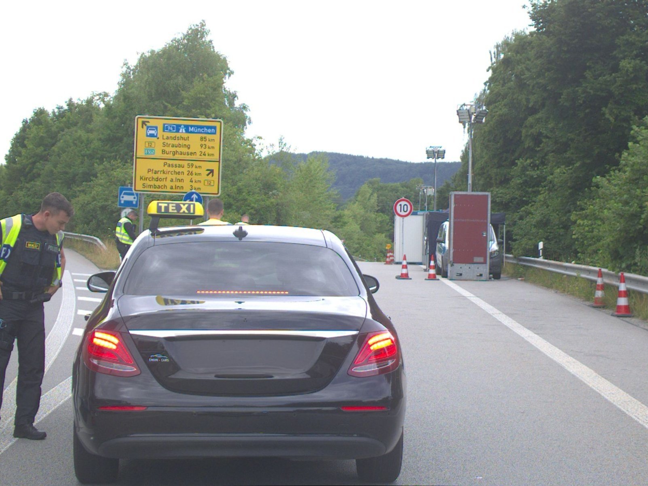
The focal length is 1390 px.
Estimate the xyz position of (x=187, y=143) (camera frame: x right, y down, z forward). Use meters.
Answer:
(-5.21, -3.78, 52.83)

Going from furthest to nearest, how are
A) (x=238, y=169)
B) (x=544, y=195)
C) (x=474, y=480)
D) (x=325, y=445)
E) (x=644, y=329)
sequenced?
(x=238, y=169) → (x=544, y=195) → (x=644, y=329) → (x=474, y=480) → (x=325, y=445)

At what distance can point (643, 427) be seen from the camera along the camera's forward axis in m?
10.6

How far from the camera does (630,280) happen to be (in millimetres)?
24073

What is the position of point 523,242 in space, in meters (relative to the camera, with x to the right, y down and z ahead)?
(7.06, -0.01, 49.08)

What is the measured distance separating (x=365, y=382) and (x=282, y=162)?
65.5 m

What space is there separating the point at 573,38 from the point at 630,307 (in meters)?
20.4

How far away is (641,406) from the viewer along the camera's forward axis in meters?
11.8

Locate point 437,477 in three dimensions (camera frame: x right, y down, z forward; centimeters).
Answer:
(68, 140, 835)

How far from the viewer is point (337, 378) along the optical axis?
273 inches

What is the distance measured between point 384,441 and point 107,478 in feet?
4.58

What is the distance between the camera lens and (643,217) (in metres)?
26.0

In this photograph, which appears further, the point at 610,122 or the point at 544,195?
the point at 544,195

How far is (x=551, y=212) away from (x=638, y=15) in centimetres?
817

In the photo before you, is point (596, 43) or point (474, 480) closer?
point (474, 480)

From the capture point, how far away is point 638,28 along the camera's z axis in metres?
42.1

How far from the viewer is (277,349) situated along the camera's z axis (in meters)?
6.97

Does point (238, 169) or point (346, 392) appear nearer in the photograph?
point (346, 392)

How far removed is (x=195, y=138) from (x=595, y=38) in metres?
16.8

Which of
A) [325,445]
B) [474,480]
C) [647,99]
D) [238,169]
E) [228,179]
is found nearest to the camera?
[325,445]

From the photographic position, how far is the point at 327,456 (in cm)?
689

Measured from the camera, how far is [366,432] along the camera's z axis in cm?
692

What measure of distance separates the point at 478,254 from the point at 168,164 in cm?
1523
